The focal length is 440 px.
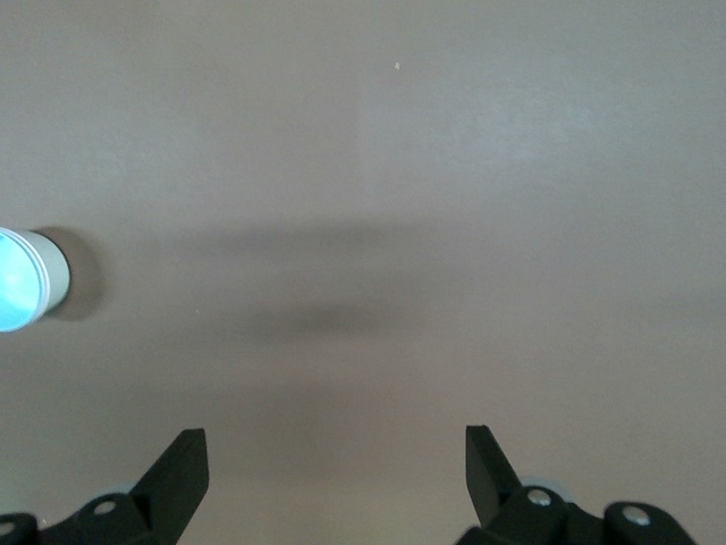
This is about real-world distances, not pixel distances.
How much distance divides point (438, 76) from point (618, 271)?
10.70 inches

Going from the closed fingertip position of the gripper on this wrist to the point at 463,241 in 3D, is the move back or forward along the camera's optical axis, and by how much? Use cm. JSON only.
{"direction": "forward", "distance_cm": 30.2}

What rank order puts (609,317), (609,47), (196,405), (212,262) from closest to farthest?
1. (609,47)
2. (609,317)
3. (212,262)
4. (196,405)

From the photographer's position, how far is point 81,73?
1.599ft

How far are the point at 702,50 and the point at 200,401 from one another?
0.657 meters

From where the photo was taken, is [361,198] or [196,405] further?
[196,405]

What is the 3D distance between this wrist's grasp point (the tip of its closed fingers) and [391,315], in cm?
33.6

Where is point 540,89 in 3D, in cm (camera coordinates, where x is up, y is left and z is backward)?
(18.0, -17.0, -42.4)

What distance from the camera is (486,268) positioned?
469mm

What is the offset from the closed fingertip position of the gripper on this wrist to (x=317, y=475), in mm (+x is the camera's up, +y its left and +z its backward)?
(-196, 51, -394)

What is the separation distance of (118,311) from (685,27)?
67.8cm

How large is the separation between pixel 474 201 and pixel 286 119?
0.712 feet

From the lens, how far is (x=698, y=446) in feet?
1.570

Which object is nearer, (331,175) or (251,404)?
(331,175)

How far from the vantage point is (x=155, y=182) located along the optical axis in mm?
504

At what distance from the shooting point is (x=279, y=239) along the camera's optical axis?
49.7 centimetres

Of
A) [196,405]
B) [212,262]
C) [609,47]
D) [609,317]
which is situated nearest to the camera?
[609,47]

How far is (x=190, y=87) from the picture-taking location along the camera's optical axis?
0.474m

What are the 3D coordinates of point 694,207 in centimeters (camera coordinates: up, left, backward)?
(6.6, -32.3, -42.7)

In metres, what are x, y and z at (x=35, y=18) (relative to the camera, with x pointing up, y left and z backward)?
(0.281, 0.363, -0.480)

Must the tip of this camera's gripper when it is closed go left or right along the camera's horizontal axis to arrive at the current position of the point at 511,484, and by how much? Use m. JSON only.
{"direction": "right", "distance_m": 0.049}

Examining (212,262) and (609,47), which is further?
(212,262)

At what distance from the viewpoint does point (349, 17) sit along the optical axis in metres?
0.436

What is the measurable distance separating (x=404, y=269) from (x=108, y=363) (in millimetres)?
406

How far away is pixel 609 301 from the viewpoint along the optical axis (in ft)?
1.504

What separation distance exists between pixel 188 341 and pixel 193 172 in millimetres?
206

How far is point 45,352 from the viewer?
22.72 inches
